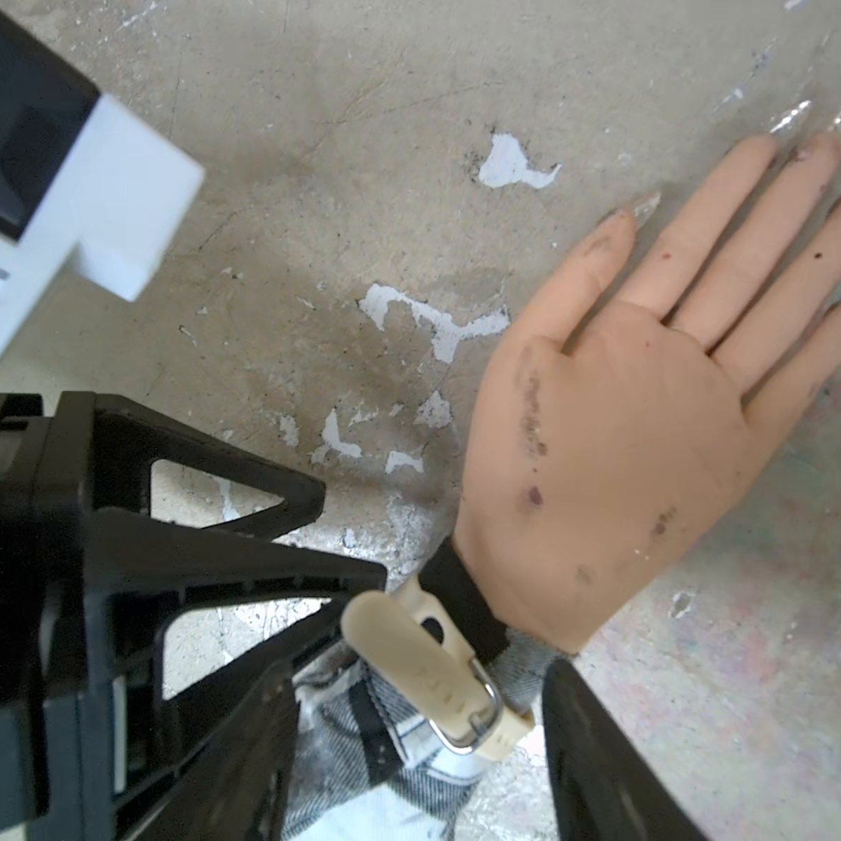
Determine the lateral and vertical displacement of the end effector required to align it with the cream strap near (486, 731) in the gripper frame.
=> 18 mm right and 36 mm down
